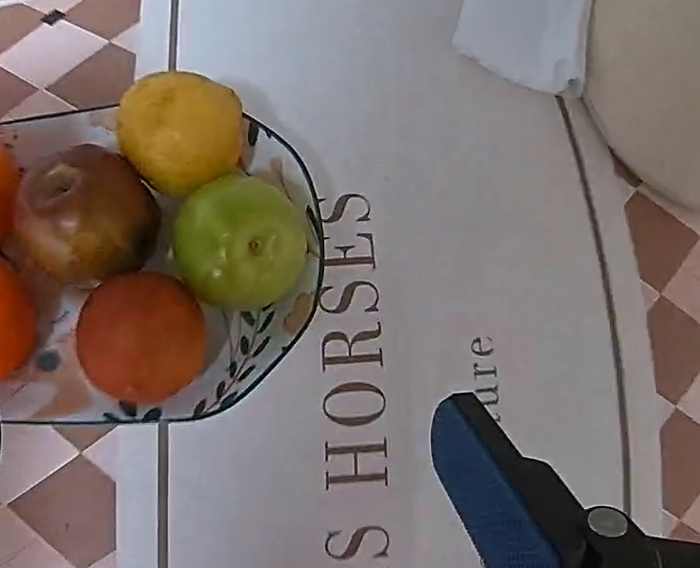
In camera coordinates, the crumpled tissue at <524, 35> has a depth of 32.2 centimetres.
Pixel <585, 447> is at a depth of 27.0 centimetres.
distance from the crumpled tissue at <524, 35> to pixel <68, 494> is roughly 35.2 centimetres
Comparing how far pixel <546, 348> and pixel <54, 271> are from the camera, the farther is pixel <546, 348>.
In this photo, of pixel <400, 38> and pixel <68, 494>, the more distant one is pixel <400, 38>.
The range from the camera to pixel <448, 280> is 28.9 centimetres.
